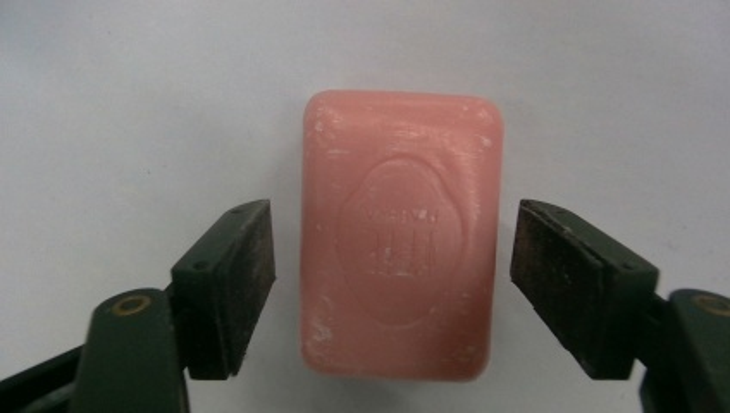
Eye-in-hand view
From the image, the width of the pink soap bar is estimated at 4.9cm.
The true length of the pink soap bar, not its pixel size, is 7.2cm.
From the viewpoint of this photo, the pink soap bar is 9.2cm away.
